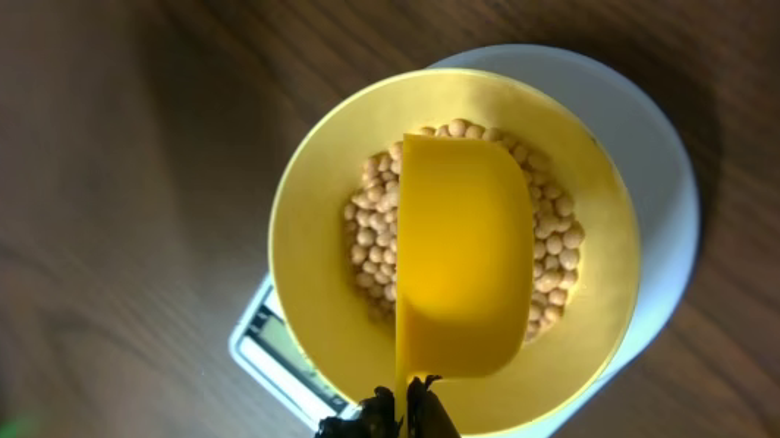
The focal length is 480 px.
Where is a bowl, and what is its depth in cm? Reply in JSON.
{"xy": [494, 403], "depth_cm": 16.6}
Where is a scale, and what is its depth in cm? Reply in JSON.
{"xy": [631, 126], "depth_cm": 16.8}
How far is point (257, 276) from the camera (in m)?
0.267
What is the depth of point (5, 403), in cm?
34.9
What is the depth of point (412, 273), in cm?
10.0
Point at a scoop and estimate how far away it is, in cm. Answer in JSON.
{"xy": [465, 210], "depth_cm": 10.4}
